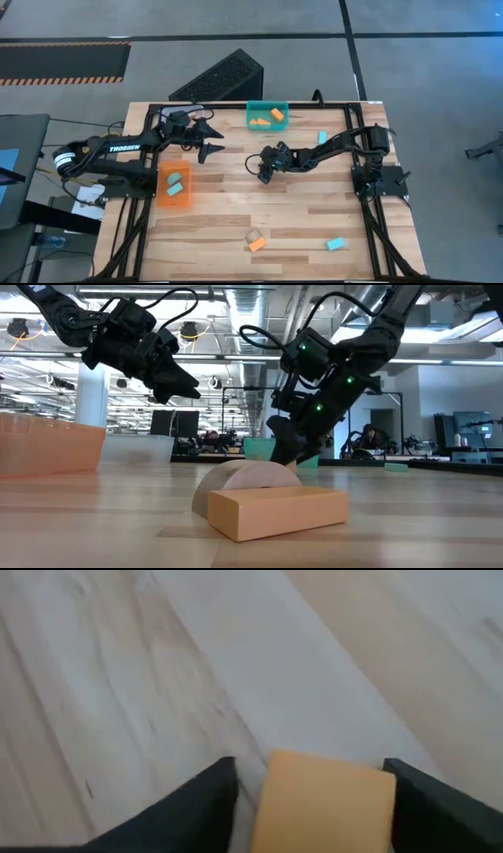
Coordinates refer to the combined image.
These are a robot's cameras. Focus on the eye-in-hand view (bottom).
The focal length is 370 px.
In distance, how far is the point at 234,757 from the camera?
0.353 feet

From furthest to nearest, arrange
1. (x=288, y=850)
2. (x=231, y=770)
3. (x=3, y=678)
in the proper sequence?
(x=3, y=678) → (x=231, y=770) → (x=288, y=850)

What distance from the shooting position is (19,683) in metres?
0.122

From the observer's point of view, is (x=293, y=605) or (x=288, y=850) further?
(x=293, y=605)

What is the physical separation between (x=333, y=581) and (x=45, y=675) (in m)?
0.103

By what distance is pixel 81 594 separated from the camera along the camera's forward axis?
0.442 ft

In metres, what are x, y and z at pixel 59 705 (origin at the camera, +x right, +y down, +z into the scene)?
(-0.060, -0.002, 0.118)

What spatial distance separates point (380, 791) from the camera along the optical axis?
7.7 centimetres

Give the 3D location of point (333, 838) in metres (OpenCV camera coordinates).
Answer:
(0.017, 0.025, 0.073)

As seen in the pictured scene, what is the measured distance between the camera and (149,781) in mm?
107

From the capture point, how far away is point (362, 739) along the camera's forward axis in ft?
0.357

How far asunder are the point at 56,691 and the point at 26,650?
20 millimetres

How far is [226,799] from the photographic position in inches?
3.69

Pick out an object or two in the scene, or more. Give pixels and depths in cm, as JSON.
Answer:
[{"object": "small orange block", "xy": [319, 830], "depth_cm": 7.2}]

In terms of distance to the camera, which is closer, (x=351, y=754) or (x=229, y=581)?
(x=351, y=754)

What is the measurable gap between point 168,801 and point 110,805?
37mm

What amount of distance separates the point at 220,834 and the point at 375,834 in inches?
1.44

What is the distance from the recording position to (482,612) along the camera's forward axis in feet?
0.407
